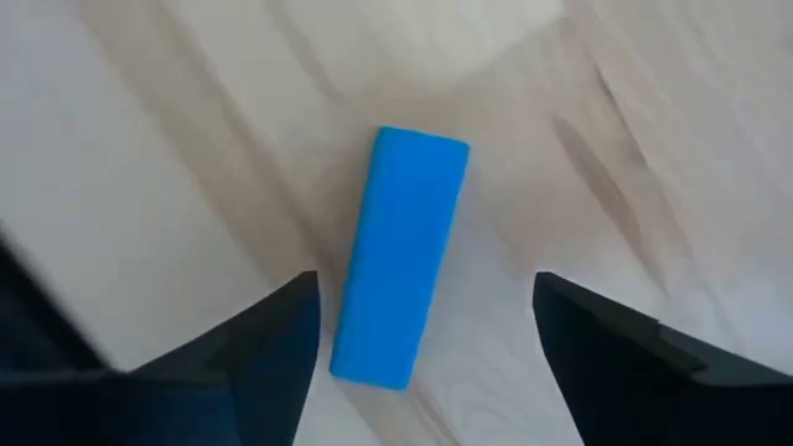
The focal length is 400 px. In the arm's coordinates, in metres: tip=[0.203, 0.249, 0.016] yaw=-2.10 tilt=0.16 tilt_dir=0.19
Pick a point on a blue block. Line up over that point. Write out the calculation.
Blue block: pixel (403, 253)
Where the gripper would land: (434, 290)
Gap right in the image ≈ -0.008 m
Gap up in the image ≈ 0.012 m
Image right, in the arm's axes = (cos(yaw), sin(yaw)) = (cos(-2.10), sin(-2.10)) = (-0.505, -0.863)
Image up, in the arm's axes = (-sin(yaw), cos(yaw)) = (0.863, -0.505)
Move = gap right × image right + gap up × image up = -0.008 × (-0.505, -0.863) + 0.012 × (0.863, -0.505) = (0.014, 0.001) m
Goal = tip + move = (0.203, 0.249) + (0.014, 0.001) = (0.217, 0.250) m
Distance to move = √(0.014² + 0.001²) = 0.014 m
Already lined up (within 0.02 m)? 0.014 < 0.02, so yes
